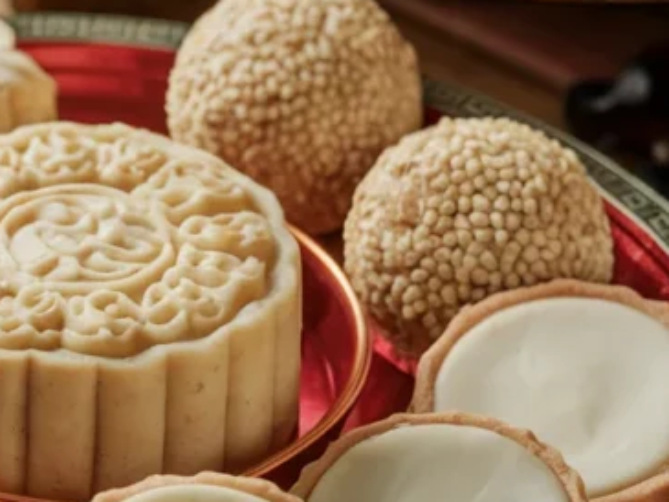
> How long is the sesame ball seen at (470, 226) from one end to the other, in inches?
About 2.0 in
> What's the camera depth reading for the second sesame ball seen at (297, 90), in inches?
About 26.1 in
